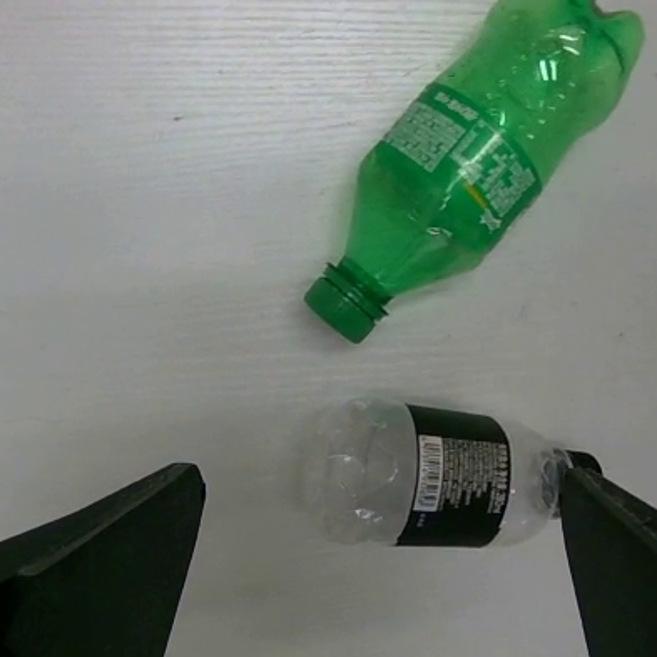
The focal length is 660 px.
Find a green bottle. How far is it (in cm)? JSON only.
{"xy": [468, 157], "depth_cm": 23.0}
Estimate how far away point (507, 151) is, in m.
0.232
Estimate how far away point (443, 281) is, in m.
0.301
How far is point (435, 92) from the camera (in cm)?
23.8
